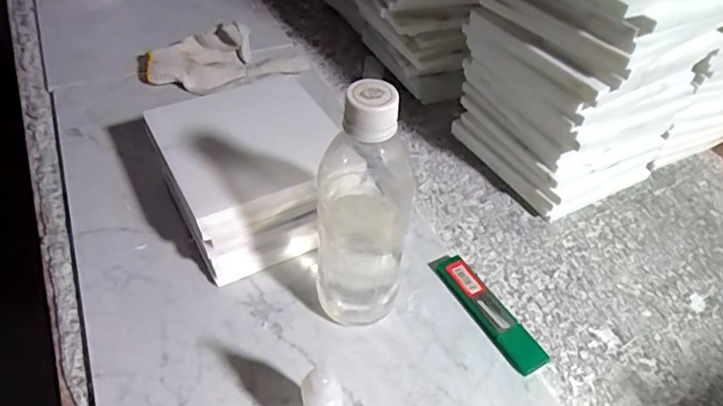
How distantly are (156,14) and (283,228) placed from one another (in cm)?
51.2

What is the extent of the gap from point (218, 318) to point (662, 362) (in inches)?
14.21

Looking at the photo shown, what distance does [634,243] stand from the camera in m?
0.529

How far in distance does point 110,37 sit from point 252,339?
0.557 m

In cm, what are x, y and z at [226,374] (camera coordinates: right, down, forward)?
(-9.9, 12.7, 39.9)

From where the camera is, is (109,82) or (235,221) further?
(109,82)

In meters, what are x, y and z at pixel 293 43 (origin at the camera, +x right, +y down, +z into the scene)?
(-0.095, -0.221, 0.748)

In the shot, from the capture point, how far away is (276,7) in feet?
2.750

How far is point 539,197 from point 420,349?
21.0 centimetres

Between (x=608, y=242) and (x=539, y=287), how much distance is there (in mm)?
100

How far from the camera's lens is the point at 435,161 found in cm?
59.7

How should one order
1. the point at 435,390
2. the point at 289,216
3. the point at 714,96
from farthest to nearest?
the point at 714,96
the point at 289,216
the point at 435,390

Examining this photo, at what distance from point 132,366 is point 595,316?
378mm

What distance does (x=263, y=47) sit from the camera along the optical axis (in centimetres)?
72.5

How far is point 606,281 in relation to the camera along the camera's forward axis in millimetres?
494

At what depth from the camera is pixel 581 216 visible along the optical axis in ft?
1.807

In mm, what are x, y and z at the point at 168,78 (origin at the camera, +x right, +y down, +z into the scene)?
(-229, -147, 641)

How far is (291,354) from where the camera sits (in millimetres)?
414

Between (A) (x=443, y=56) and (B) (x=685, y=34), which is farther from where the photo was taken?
(A) (x=443, y=56)

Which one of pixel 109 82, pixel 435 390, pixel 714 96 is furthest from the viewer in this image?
pixel 109 82

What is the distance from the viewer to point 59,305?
1.460 feet

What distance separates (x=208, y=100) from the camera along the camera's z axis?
0.518 m
